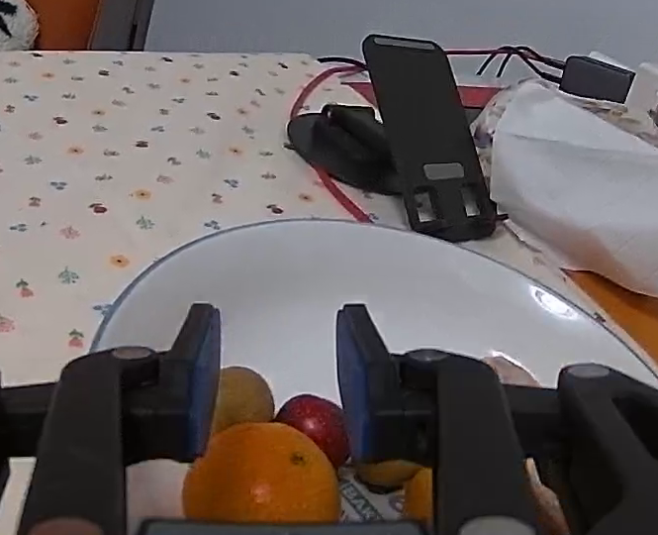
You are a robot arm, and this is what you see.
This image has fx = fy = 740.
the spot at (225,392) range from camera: 21.2cm
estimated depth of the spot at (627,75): 60.1cm
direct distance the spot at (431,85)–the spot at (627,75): 29.7cm
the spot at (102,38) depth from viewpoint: 172.9cm
